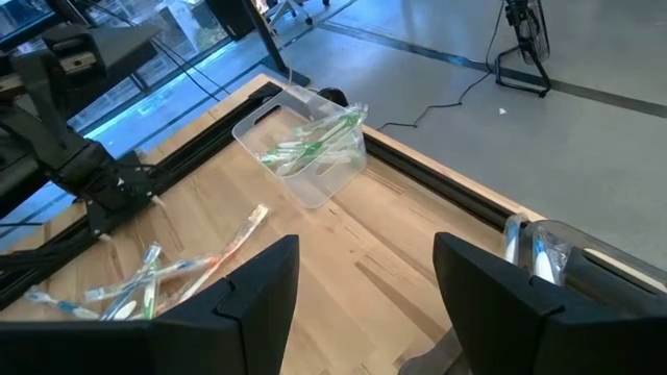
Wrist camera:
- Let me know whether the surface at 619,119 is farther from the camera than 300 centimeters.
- No.
